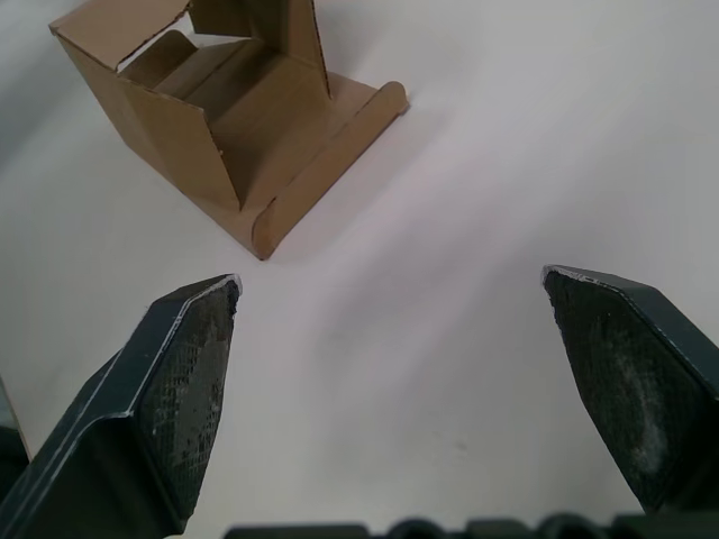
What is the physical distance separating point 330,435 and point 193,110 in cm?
12.7

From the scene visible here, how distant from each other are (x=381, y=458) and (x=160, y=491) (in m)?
0.092

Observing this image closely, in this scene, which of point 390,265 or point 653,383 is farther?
point 390,265

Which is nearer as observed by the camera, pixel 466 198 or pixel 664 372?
pixel 664 372

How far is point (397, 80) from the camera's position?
8.69 inches

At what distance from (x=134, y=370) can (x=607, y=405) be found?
79mm

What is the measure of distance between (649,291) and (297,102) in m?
0.192

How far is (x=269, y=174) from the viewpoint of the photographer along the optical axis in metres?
0.204

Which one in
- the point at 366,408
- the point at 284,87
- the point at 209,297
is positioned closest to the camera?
the point at 209,297

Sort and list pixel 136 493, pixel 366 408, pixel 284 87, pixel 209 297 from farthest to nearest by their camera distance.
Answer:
pixel 284 87 → pixel 366 408 → pixel 209 297 → pixel 136 493

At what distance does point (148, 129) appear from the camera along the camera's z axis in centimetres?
19.0

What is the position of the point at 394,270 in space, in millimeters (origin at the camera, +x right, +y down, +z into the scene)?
(14, 1, 173)

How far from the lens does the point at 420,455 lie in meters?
0.139

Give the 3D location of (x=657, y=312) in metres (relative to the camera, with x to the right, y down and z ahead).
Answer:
(0.047, 0.007, 0.069)

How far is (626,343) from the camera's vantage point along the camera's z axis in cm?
7.2

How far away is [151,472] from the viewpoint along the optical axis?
6.0 cm

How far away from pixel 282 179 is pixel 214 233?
4.1cm

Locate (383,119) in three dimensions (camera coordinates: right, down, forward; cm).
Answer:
(1.1, -6.9, 20.4)

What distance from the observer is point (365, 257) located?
0.590 feet

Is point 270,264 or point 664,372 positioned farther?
point 270,264

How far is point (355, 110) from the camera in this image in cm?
21.2

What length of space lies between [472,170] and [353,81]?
3.33 inches

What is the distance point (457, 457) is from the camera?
5.27 inches
